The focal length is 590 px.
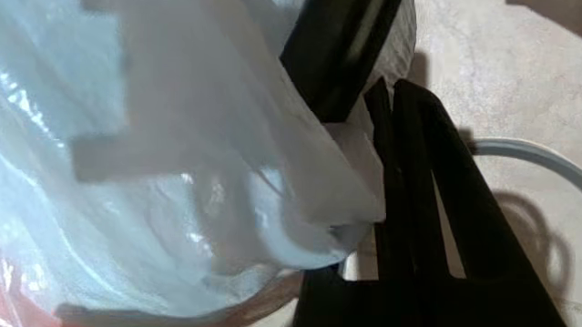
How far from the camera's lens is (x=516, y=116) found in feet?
1.488

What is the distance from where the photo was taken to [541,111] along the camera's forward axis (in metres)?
0.450

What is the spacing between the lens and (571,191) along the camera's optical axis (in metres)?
0.453

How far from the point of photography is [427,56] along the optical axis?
18.20 inches

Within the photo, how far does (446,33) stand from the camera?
0.456 m

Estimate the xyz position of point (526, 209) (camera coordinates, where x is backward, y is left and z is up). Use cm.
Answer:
(-46.0, -19.0, -3.8)

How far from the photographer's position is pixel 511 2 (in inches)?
17.49

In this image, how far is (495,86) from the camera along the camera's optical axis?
0.454m

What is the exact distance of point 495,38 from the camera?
0.450 meters

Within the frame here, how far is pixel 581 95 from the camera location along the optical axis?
1.454 feet
